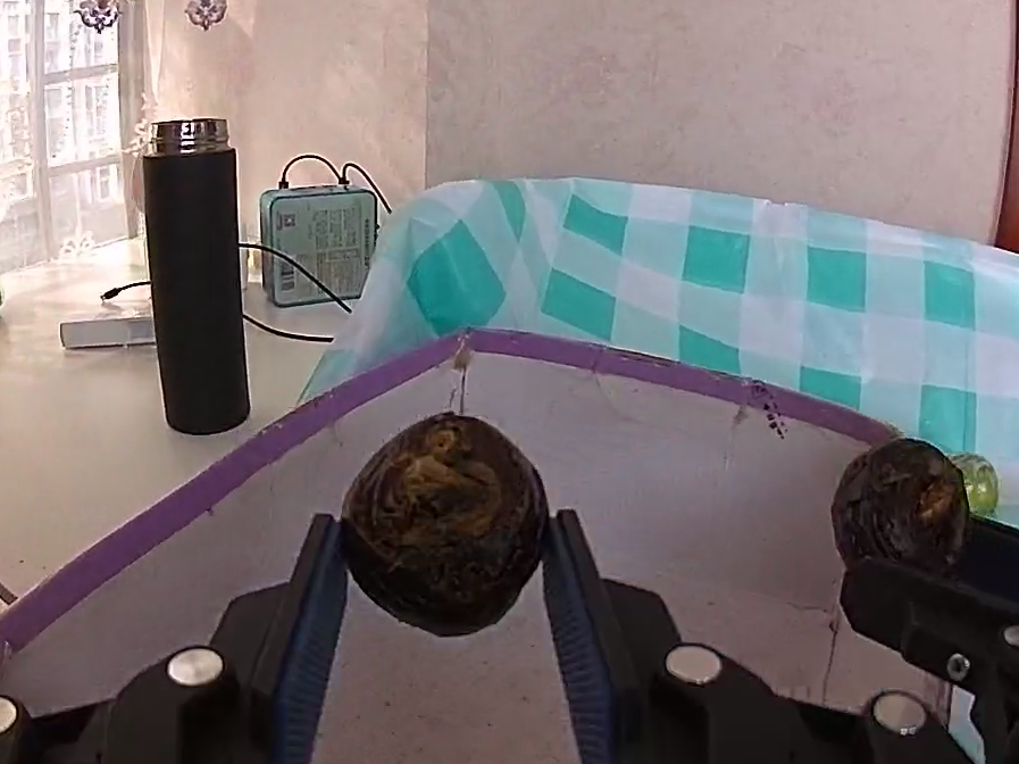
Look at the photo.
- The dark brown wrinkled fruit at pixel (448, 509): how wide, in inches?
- About 1.3 inches, judging by the image.
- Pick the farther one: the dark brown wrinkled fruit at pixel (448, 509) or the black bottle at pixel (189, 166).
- The black bottle sits farther back.
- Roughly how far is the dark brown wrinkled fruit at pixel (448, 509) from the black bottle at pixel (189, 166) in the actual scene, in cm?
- Looks like 37.4 centimeters.
